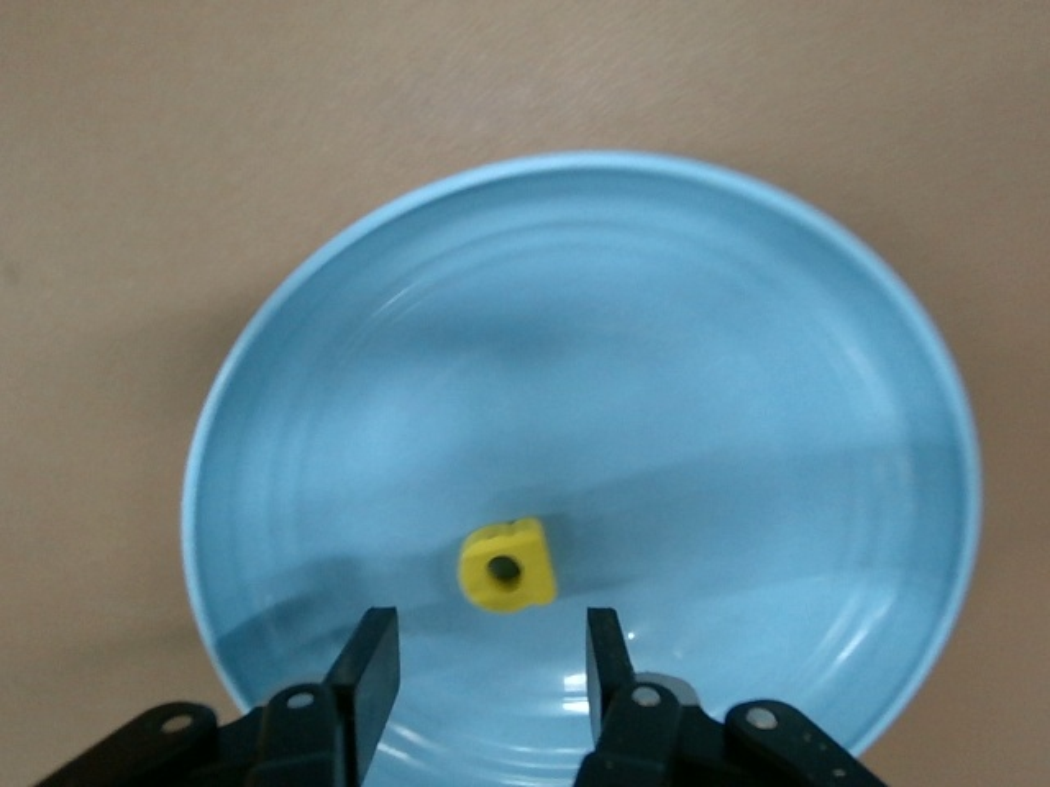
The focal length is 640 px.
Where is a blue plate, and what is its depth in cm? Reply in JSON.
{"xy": [635, 351], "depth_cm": 16.5}
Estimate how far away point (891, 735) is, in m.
0.208
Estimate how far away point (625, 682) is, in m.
0.121
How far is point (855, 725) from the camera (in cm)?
17.6
